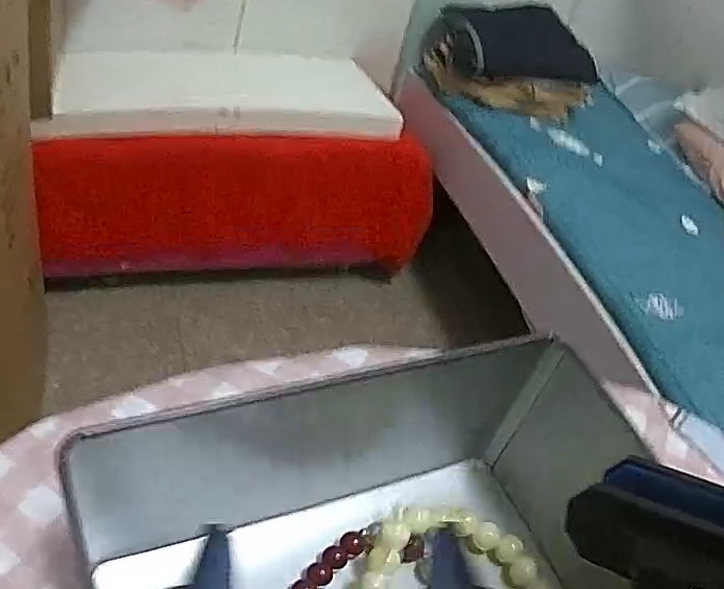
Estimate the camera's range to pixel (635, 272). Report lengths in cm. Leave out the unit.
Answer:
95.0
Let me check the distance from pixel (329, 85) to pixel (98, 189). Report lengths in cm. Leave out the unit.
Answer:
50.7
From this vantage point, how far off is pixel (524, 528)? Report lengths in cm. Leave out the unit.
Answer:
21.1
Tell me if pixel (415, 217) is beyond 170 cm from the camera. (yes/no)
Answer:
No
